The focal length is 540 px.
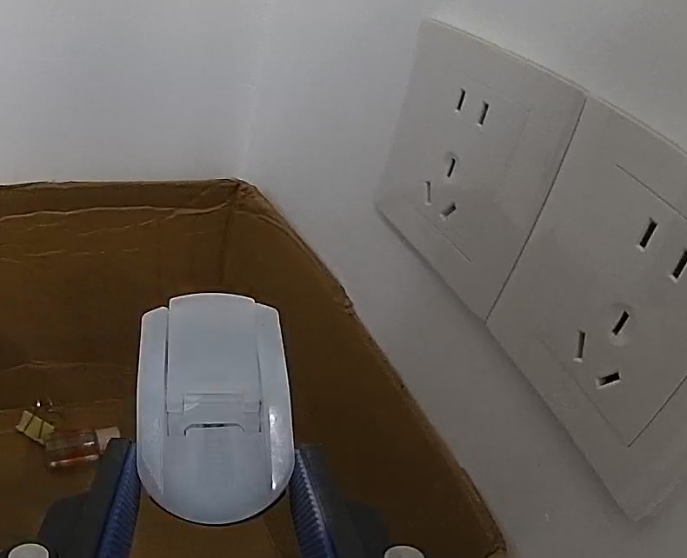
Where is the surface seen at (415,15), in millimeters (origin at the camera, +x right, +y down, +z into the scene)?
(35, -110, 207)

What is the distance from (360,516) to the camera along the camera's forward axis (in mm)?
92

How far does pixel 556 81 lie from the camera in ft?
0.48

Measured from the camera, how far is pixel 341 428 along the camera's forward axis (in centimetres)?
27.2

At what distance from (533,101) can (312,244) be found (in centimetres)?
17.3

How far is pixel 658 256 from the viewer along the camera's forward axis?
124 mm

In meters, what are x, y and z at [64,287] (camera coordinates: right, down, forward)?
(-0.198, 0.004, 0.347)

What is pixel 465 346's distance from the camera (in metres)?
0.20

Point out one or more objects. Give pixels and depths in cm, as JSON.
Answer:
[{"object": "white computer mouse", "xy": [209, 410], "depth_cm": 11.8}]

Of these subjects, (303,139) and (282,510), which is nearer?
(303,139)

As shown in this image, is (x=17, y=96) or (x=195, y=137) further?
(x=195, y=137)

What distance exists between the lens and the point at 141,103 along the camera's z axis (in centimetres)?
32.6

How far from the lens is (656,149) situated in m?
0.12

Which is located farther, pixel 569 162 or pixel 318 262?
pixel 318 262

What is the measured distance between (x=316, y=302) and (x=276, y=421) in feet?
0.56

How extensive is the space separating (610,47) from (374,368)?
0.17 m

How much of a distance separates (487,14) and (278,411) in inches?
6.01

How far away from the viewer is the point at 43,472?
341mm
